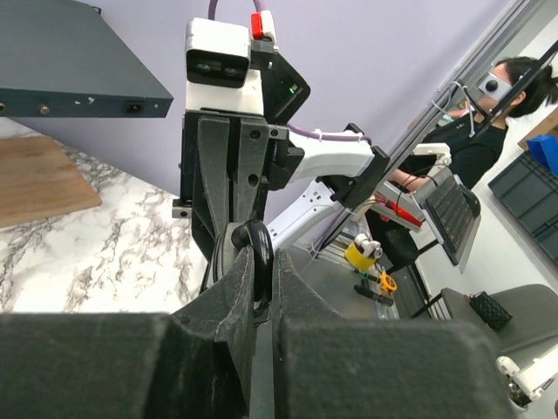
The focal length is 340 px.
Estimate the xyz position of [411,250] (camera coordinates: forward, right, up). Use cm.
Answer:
(178.9, 68.6, -19.5)

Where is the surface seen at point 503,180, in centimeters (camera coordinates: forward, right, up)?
(255.6, 167.9, 25.3)

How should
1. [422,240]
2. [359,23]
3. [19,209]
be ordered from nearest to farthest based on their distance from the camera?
[19,209] → [359,23] → [422,240]

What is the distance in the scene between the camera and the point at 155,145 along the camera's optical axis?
84.9cm

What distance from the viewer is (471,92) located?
721 millimetres

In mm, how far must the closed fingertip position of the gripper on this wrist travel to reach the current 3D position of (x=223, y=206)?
103

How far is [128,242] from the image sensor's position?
0.708 m

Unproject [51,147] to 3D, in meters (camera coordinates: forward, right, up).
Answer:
(0.763, -0.518, 0.150)

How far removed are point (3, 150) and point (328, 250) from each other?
0.846 metres

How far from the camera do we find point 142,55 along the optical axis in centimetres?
72.1

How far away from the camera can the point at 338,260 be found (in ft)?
3.493

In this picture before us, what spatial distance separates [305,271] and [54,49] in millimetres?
721

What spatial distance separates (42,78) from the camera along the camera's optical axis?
1.414ft

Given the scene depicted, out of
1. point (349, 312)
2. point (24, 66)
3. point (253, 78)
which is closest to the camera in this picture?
point (253, 78)

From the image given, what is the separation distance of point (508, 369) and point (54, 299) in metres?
1.063

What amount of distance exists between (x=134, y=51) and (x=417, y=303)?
8.650 ft

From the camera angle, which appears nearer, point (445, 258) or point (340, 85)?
point (340, 85)

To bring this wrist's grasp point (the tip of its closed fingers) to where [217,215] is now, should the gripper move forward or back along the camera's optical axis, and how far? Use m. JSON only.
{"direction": "forward", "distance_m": 0.091}

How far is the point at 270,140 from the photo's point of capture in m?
0.279

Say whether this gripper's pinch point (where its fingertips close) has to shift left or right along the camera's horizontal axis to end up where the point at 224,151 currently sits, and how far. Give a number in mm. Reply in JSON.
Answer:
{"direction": "left", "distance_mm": 35}

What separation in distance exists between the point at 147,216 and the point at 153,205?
0.147 ft

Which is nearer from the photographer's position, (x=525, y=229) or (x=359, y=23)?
(x=359, y=23)

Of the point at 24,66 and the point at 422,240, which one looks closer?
the point at 24,66

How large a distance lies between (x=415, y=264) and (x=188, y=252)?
2.729 meters

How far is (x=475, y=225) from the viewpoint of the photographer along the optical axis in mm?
900

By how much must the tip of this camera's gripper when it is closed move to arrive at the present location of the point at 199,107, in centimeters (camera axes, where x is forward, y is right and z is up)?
(10.0, -5.4, 9.6)

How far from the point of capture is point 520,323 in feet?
6.572
